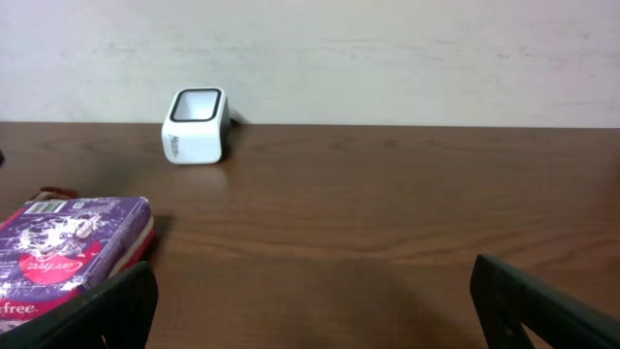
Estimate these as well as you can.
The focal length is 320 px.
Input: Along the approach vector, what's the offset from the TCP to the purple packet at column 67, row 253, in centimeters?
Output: ~13.1 centimeters
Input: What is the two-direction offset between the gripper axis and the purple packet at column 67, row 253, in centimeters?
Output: left: 19.7 centimeters, then down: 9.4 centimeters
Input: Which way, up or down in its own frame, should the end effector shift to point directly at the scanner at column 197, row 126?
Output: down
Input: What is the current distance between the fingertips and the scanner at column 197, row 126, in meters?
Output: ~0.417 meters
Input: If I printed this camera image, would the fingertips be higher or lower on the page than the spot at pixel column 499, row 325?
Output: higher
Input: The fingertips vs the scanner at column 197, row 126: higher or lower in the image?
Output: lower
